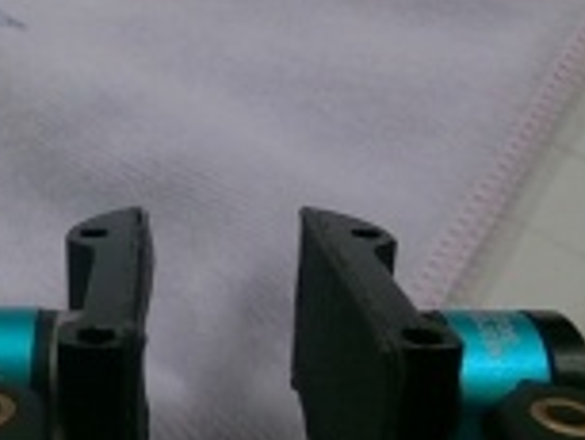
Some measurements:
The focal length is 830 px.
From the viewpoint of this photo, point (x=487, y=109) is 6.9 inches away.
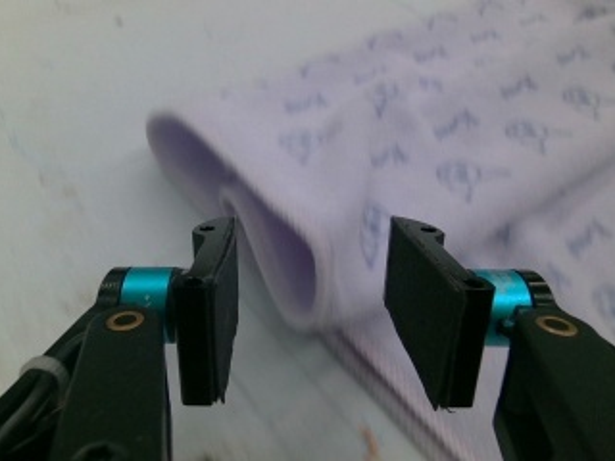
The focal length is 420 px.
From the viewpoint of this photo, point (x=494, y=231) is 7.6 inches away.
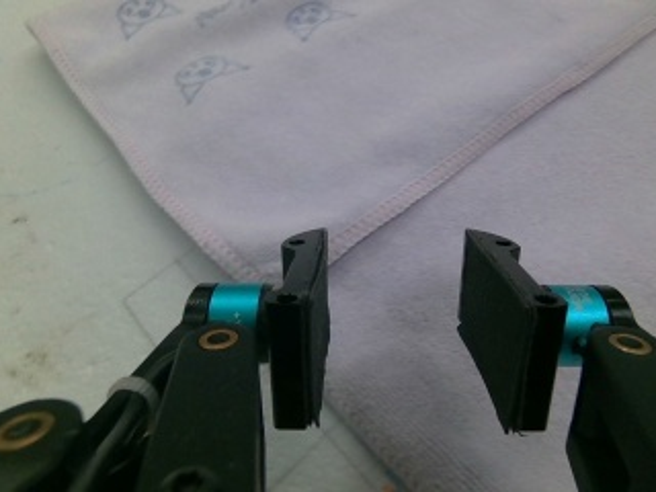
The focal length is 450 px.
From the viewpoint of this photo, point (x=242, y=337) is 2.8 inches away.
